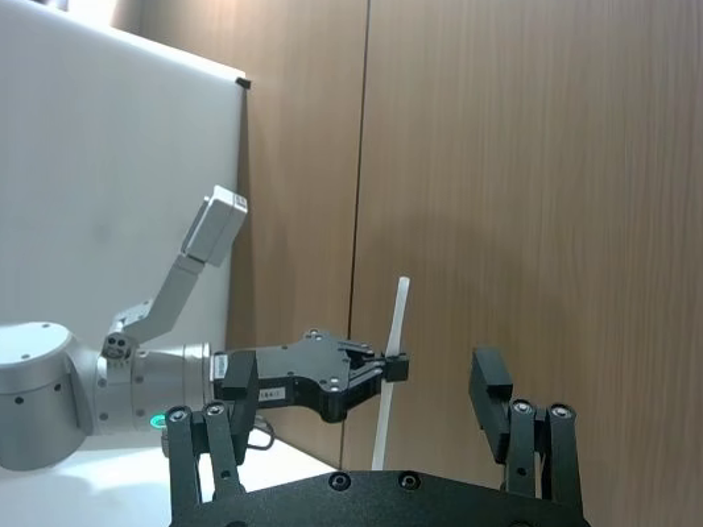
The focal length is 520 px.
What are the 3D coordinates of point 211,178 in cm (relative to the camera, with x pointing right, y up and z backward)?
(-27.7, 16.8, -101.0)

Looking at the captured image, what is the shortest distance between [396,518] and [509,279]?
1.691ft

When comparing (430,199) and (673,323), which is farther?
(430,199)

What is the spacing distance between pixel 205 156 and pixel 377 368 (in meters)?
0.742

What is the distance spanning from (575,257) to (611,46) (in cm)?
21.6

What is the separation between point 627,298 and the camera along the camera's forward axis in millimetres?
504

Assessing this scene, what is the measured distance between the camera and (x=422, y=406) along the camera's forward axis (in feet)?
2.239

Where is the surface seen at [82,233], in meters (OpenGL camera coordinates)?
(-0.451, 0.050, -0.847)

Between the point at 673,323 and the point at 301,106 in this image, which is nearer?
the point at 673,323

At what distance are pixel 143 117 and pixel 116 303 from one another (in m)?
0.335

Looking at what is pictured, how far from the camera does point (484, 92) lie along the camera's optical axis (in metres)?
0.628

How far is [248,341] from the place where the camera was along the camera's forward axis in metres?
1.003

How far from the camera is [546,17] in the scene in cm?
57.3

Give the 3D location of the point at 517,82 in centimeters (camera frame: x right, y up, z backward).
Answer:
(19.1, 20.9, -59.6)

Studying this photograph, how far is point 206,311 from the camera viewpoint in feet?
3.340

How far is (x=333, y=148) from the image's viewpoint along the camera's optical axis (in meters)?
0.833

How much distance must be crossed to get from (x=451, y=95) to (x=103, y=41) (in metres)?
0.606

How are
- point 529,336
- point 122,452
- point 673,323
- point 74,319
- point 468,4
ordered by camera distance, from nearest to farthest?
point 673,323 → point 529,336 → point 468,4 → point 122,452 → point 74,319

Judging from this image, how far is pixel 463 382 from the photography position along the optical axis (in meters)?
0.638

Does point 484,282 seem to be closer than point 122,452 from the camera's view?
Yes

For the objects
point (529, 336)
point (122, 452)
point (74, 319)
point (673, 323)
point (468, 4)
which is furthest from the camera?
point (74, 319)

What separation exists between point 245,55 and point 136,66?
0.238 m

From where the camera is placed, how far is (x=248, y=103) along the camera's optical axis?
1.032 m
